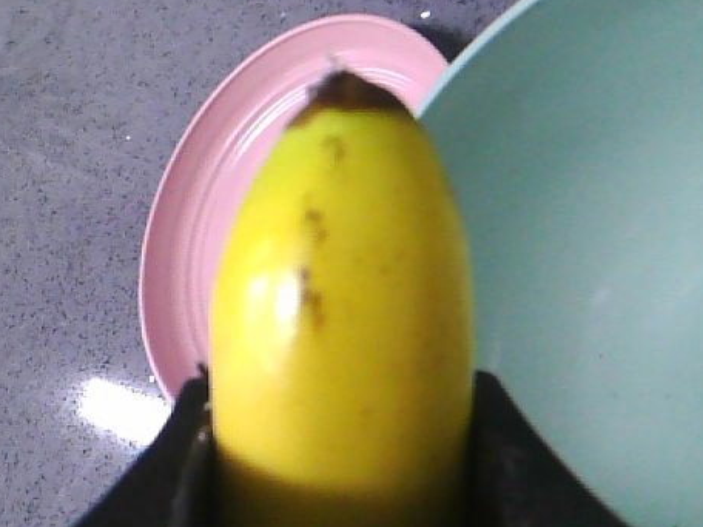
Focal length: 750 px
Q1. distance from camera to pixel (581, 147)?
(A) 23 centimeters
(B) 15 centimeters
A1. A

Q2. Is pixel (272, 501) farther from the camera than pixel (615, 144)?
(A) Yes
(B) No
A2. B

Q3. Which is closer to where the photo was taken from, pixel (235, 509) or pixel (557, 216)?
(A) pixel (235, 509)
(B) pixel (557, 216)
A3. A

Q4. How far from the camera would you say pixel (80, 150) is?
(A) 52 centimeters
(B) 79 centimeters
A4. A

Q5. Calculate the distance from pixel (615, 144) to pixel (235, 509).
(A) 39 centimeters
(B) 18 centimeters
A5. B

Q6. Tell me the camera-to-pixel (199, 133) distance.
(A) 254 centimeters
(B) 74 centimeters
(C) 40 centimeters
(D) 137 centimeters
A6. C

